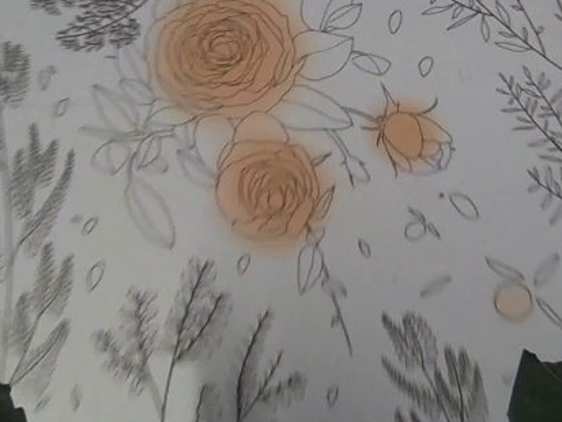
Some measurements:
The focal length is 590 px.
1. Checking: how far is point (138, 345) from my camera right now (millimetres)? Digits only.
140
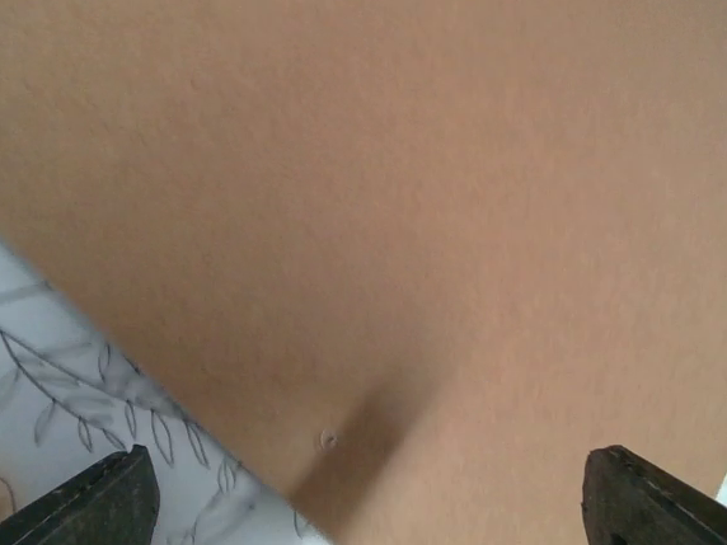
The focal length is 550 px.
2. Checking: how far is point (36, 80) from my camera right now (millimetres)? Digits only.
97
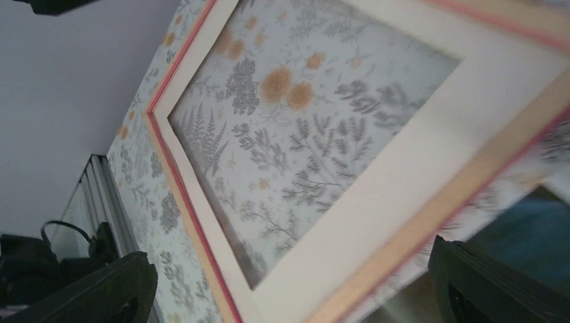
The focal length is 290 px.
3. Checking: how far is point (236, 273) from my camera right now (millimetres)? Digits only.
289
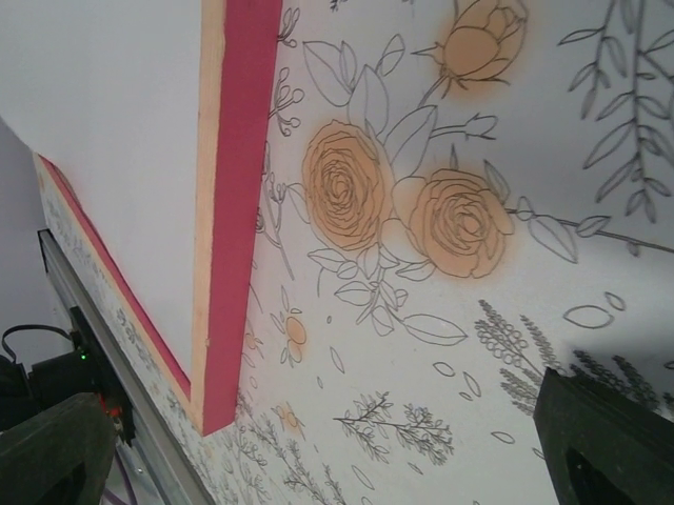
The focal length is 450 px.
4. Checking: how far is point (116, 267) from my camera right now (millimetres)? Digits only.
325
